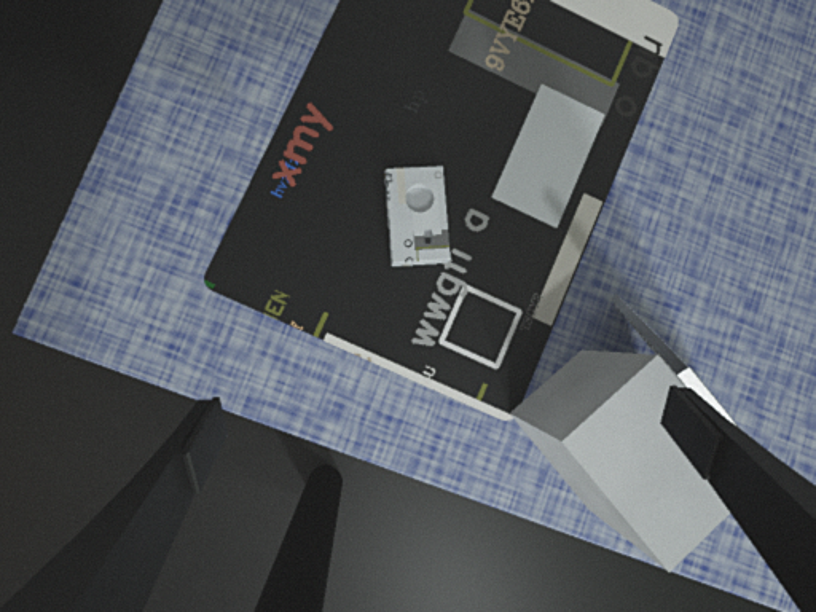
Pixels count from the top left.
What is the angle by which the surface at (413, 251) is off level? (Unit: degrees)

0 degrees

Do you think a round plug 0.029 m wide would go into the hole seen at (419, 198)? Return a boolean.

false

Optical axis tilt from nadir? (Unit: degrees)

6 degrees

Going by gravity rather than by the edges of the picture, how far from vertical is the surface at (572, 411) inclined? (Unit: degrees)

0 degrees

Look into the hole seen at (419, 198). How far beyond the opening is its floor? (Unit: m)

0.008 m

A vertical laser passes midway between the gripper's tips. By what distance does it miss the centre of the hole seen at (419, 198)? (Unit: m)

0.114 m

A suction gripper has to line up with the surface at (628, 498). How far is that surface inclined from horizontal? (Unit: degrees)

0 degrees

